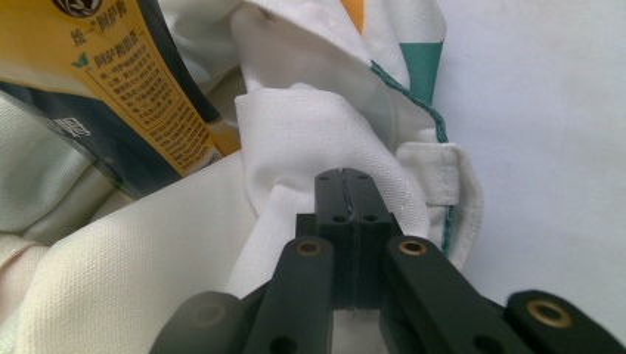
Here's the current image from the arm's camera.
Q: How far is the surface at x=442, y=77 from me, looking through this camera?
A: 19.6 centimetres
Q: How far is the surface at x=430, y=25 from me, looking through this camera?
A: 17.4 centimetres
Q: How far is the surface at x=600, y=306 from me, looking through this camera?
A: 12.7 centimetres
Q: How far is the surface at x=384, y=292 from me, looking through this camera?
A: 7.6 centimetres
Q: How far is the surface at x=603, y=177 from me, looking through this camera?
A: 15.2 centimetres
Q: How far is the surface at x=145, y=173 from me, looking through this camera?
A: 12.1 centimetres
